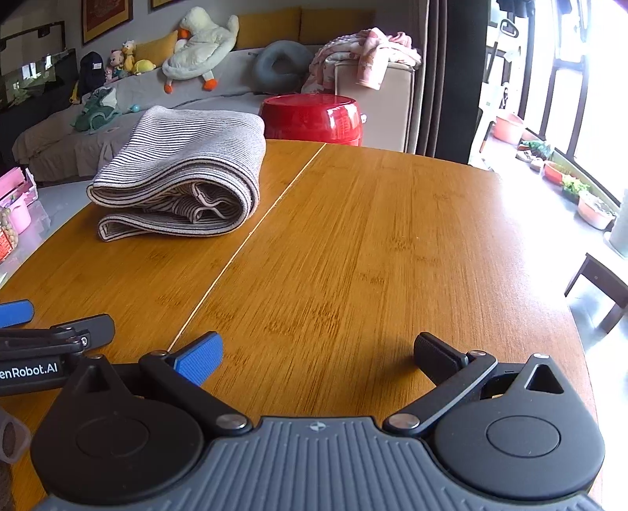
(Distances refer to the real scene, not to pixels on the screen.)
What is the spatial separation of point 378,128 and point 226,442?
929 millimetres

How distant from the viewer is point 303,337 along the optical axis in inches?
6.38

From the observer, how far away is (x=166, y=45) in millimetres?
1344

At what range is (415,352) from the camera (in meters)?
0.140

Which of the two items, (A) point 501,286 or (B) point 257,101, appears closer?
(A) point 501,286

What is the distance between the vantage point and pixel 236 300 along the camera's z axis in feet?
0.600

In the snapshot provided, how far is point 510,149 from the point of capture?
2390mm

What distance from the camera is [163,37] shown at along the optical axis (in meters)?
1.333

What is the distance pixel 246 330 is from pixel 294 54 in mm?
1458

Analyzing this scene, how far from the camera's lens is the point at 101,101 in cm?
137.2

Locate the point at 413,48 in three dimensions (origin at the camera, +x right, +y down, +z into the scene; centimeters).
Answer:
(34.7, -78.6, 79.7)

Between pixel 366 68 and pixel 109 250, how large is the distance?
2.588ft

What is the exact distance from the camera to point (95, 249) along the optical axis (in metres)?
0.226

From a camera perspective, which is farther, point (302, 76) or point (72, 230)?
point (302, 76)

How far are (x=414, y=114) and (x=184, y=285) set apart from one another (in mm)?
954

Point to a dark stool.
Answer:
[600,283]

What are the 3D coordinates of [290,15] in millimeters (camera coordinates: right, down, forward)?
(-153, -1405, 1187)

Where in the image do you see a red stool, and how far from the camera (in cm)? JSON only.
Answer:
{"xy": [314, 117], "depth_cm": 57.3}

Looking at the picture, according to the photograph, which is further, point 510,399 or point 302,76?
point 302,76
